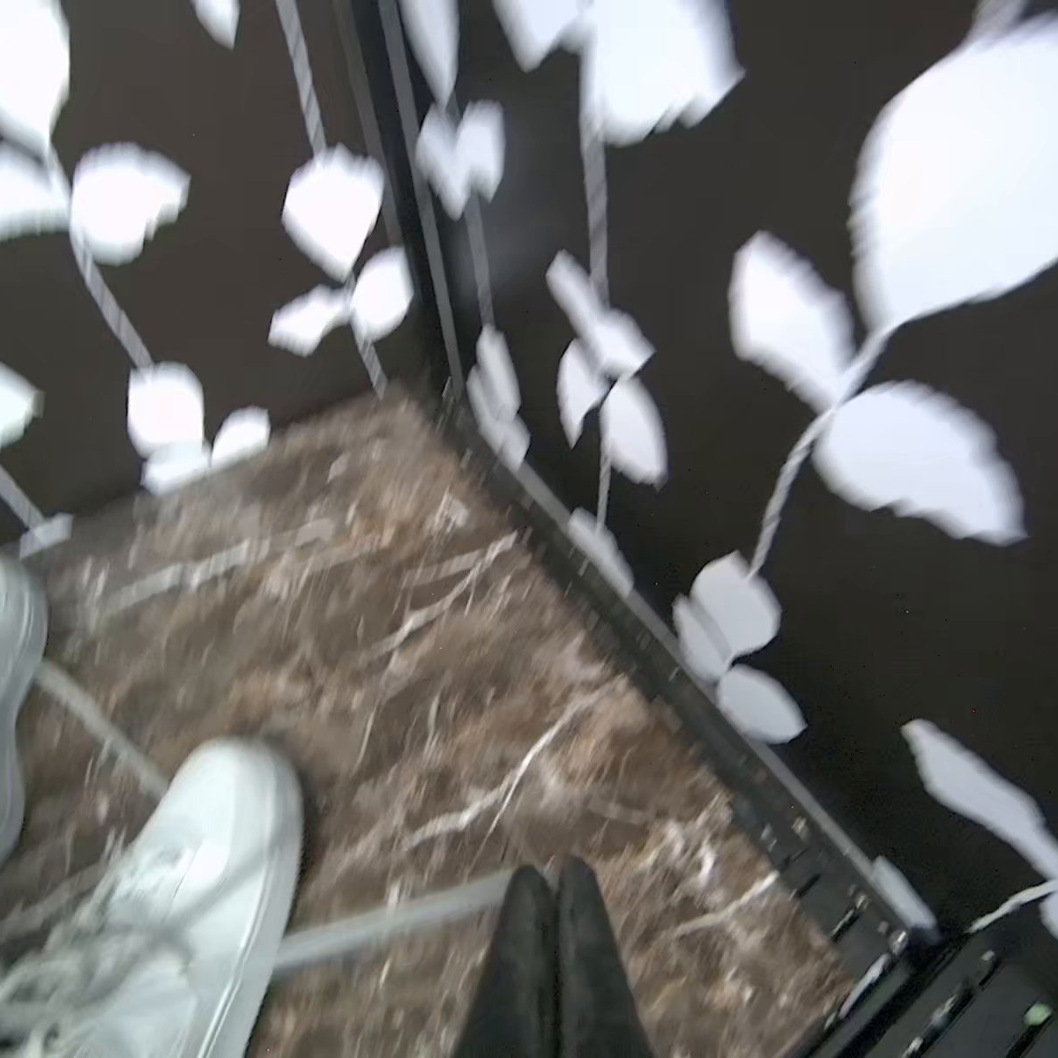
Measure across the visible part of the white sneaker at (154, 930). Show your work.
Actual span ~ 12.0 cm
Edge pixels: (99, 884), (257, 1016)
Span in pixels = sqrt((257 - 99)**2 + (1016 - 884)**2) = 206 px
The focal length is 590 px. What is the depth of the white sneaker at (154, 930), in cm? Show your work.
Depth = focal length * actual span / span in pixels = 590 * 12.0 / 206 = 34.4 cm
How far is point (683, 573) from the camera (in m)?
0.497
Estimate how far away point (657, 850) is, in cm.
41.4
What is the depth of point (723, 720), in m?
0.512
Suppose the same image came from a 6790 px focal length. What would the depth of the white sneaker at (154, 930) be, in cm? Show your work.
Depth = focal length * actual span / span in pixels = 6790 * 12.0 / 206 = 395.5 cm
